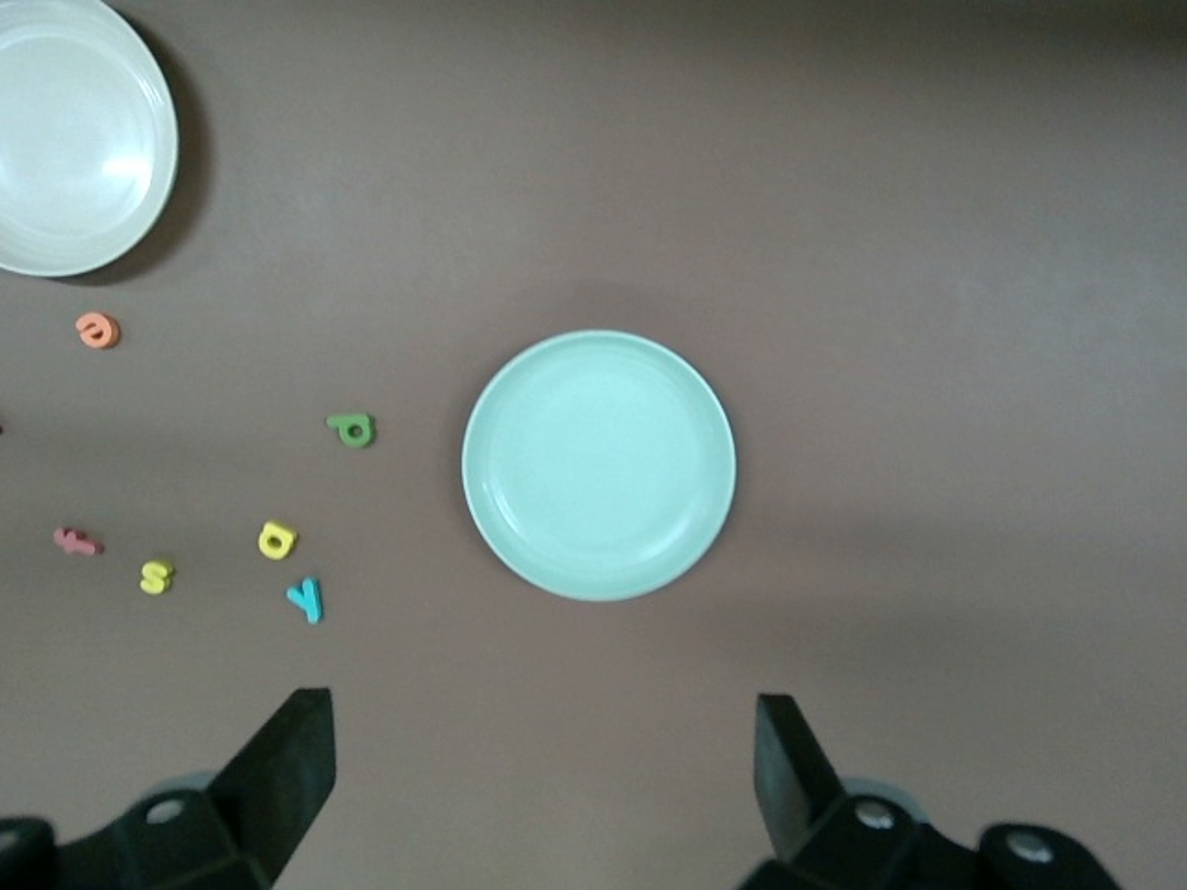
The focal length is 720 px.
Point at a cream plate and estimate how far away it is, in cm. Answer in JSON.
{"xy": [75, 139], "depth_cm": 51.8}
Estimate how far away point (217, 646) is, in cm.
57.8
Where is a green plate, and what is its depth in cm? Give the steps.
Position in the image: (598, 466)
Opposite edges: (462, 466), (737, 466)
Span in the image = 737 − 462 = 275 px
Actual span ≈ 20.1 cm
Depth = focal length × actual span ÷ span in the image = 720 × 20.1 ÷ 275 = 52.6 cm
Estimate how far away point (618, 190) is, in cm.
52.0
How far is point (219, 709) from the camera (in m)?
0.587
